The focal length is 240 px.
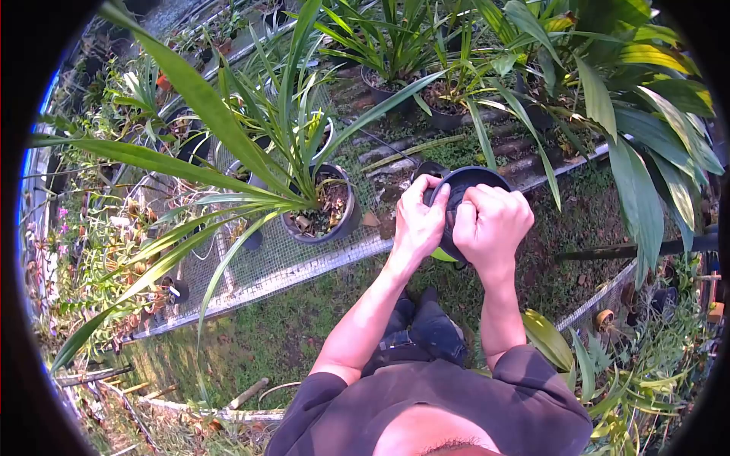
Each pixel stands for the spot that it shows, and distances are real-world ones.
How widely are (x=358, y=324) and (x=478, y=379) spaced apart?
0.671ft

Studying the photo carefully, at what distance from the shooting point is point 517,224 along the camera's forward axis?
0.234 m

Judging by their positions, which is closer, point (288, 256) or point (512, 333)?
point (512, 333)

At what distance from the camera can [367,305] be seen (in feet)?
1.129

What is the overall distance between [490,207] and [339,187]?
48.4 centimetres

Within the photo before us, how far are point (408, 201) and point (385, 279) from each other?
114 mm

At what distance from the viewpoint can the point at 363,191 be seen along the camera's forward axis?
29.49 inches

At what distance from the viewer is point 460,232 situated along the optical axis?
246mm

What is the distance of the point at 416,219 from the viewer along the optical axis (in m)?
0.309

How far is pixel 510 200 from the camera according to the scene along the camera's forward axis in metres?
0.230

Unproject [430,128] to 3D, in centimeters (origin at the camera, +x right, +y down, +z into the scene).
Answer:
(17.9, -36.2, 73.9)

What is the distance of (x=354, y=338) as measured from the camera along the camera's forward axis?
1.155 ft

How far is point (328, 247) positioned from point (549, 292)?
4.721 ft

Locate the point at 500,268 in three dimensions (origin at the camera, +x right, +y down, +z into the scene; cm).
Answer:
(15.0, 4.3, 25.9)

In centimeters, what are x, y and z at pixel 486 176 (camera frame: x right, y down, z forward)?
(16.4, -8.7, 32.4)

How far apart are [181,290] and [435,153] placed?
116.9 centimetres

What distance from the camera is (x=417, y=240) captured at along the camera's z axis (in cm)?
30.2

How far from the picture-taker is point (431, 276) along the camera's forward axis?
135.5 cm

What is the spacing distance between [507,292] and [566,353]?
0.495 meters
